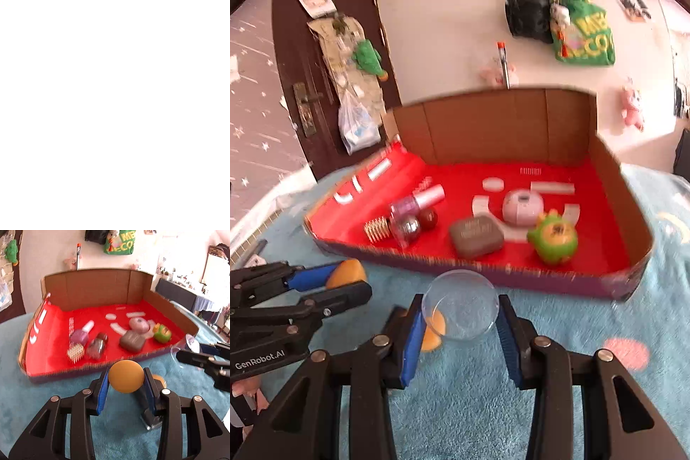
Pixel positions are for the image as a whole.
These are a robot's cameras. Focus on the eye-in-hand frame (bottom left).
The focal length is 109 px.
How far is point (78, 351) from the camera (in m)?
0.18
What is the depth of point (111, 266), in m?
1.01
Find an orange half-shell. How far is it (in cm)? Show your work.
Pixel: (126, 376)
Opposite edges: (108, 378), (144, 374)
Size in the image = √((144 − 108)² + (378 − 374)²) = 36 px
Actual size ≈ 3.6 cm
Distance from the camera = focal length × actual size ÷ size in the image = 109 × 3.6 ÷ 36 = 10.9 cm
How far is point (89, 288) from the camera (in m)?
0.30
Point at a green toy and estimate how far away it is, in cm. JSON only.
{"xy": [162, 334], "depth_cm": 23.6}
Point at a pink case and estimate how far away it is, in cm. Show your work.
Pixel: (139, 325)
Opposite edges: (129, 320), (148, 329)
Size in the image = √((148 − 129)² + (329 − 320)²) = 21 px
Actual size ≈ 5.4 cm
Distance from the camera = focal length × actual size ÷ size in the image = 109 × 5.4 ÷ 21 = 28.0 cm
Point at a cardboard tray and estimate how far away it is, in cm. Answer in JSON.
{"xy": [95, 288], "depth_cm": 30.9}
